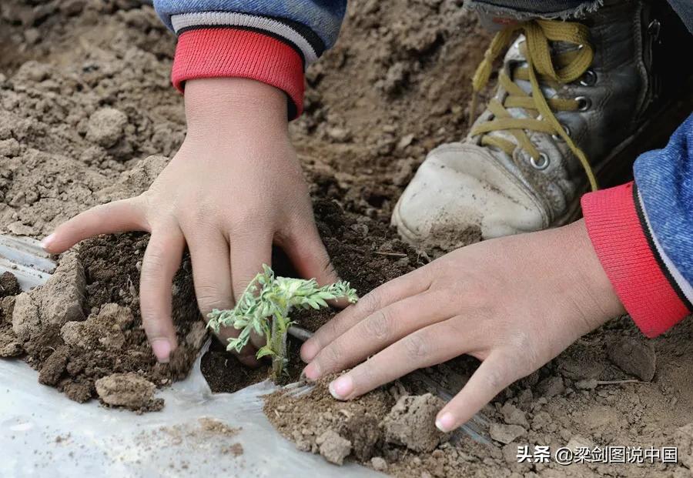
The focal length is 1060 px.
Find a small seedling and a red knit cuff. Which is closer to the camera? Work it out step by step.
Small seedling: pixel (275, 312), depth ≈ 44.7 cm
Red knit cuff: pixel (240, 60), depth ≈ 52.3 cm
Comparison: 44.7 < 52.3
Closer to the camera: small seedling
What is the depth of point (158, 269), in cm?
48.3
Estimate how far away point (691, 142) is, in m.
0.46
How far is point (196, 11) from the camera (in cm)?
52.9
